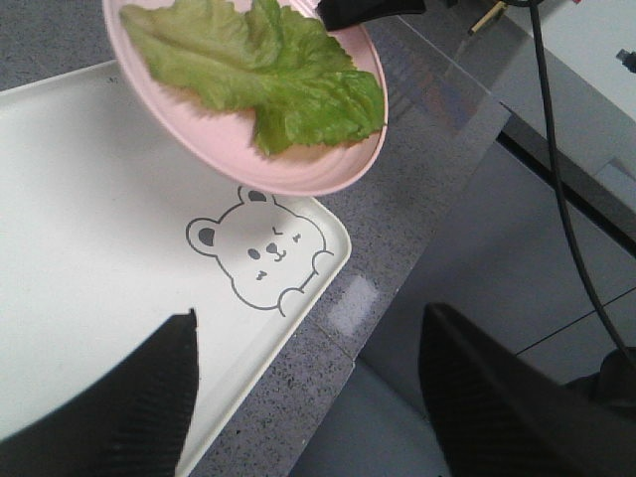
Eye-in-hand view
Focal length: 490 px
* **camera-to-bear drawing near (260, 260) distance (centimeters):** 36.6
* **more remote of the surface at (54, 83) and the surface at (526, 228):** surface at (526, 228)
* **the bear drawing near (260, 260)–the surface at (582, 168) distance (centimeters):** 70.6
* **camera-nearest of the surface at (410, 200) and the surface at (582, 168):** surface at (410, 200)
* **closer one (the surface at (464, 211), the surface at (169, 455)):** surface at (169, 455)
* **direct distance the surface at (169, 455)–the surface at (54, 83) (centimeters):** 35.6
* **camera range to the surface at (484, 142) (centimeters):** 71.0
